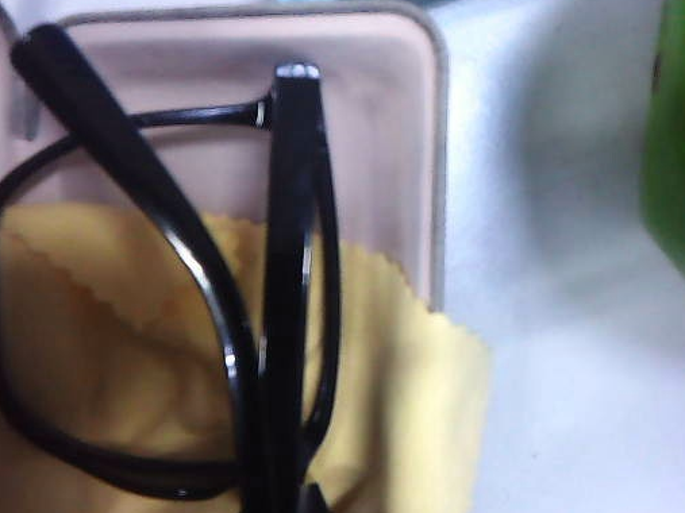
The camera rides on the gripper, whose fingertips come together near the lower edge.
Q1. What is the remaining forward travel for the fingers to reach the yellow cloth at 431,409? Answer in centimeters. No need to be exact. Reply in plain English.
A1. To be level with the yellow cloth at 431,409, the gripper must still advance 2 centimetres.

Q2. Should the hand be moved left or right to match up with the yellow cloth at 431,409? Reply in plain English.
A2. To line up with the yellow cloth at 431,409, the gripper must shift right.

